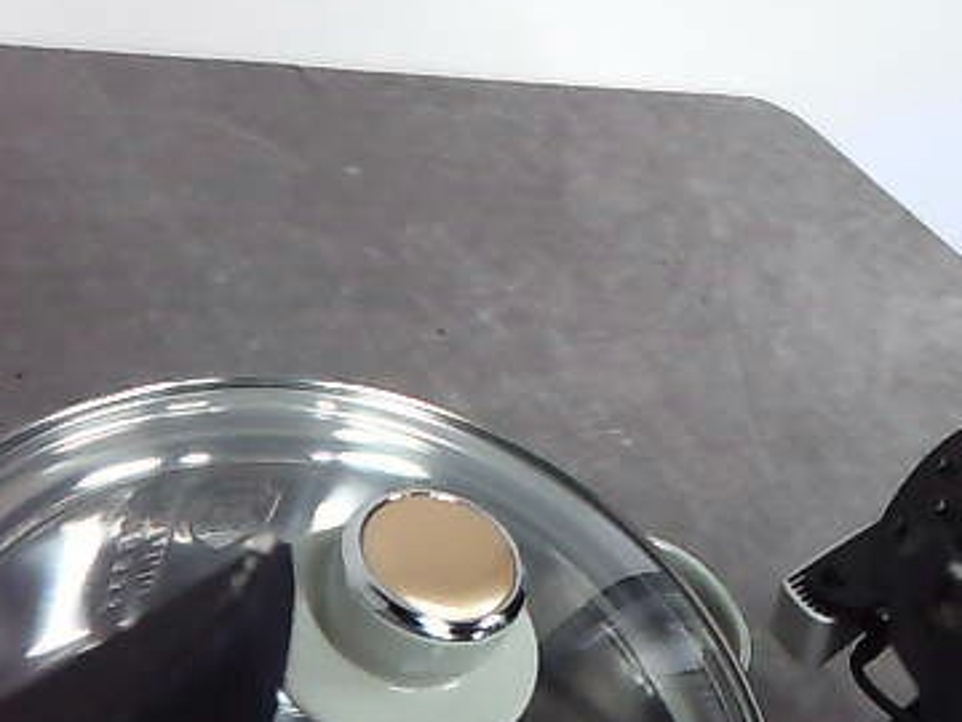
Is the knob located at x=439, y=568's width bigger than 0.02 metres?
Yes.
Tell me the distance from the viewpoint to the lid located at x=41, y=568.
31.7 centimetres.
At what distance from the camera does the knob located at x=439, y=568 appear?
I'd estimate 28.0 centimetres.
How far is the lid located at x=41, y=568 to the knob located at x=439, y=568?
About 11.5 centimetres, straight-line.
